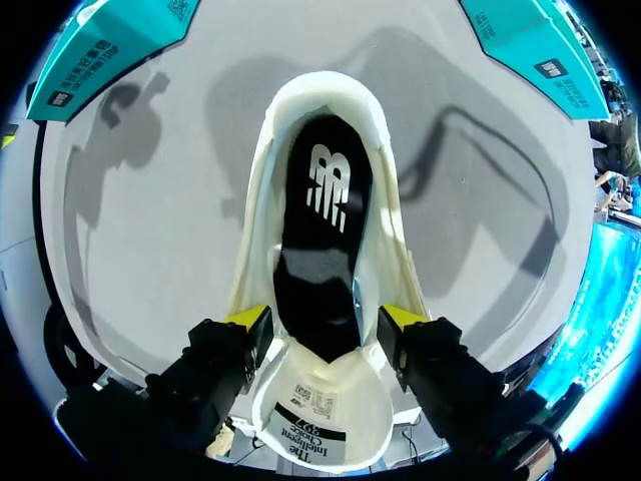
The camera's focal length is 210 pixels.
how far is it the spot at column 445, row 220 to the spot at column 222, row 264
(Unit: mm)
around 234 mm

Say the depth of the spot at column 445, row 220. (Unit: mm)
around 199 mm

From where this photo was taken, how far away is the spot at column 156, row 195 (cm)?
around 17.7 cm

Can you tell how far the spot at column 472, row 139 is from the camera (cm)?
around 18.1 cm

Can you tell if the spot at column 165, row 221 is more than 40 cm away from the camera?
no

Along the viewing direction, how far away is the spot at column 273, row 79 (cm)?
around 16.1 cm

